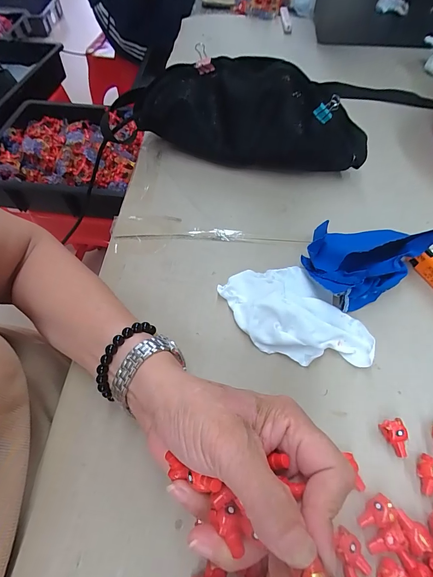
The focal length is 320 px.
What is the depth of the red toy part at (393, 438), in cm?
24.2
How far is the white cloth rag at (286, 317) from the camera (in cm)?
28.6
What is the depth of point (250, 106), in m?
0.357
